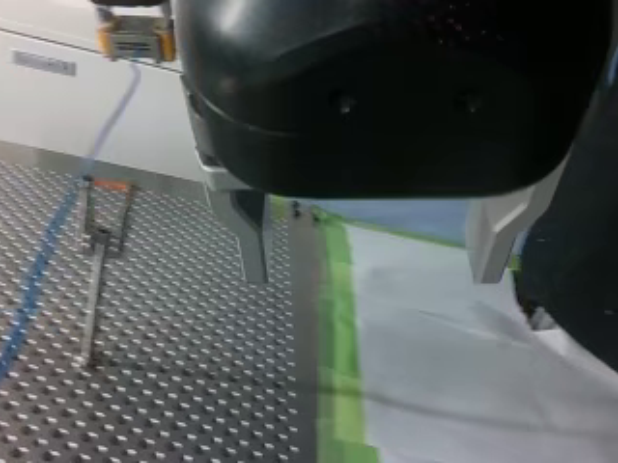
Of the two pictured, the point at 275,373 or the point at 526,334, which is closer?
the point at 275,373

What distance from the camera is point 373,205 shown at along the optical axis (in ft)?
3.27

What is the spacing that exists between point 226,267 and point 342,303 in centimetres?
13.7

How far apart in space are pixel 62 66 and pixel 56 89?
5.0 centimetres

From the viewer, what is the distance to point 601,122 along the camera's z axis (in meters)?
0.77

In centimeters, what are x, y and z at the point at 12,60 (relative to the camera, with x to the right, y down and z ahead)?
(-58.1, -33.5, 118.5)

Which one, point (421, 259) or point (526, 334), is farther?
point (421, 259)

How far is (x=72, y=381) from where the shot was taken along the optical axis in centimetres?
46.2

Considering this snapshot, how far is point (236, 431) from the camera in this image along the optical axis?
1.503ft

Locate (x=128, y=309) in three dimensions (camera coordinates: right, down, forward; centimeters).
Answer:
(-17.0, 7.4, 55.6)

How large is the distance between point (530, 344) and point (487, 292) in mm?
108

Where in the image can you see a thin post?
(95,274)

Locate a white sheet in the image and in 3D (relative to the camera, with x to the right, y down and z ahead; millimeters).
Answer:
[470,367], at (175, 148, 629)

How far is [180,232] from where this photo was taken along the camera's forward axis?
706mm

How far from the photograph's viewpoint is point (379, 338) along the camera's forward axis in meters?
0.62

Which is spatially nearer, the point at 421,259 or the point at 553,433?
the point at 553,433

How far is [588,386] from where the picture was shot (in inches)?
25.90

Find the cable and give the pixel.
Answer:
[31,290]

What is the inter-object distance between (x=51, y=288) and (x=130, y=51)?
9.05 inches

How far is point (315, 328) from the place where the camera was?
0.60 metres
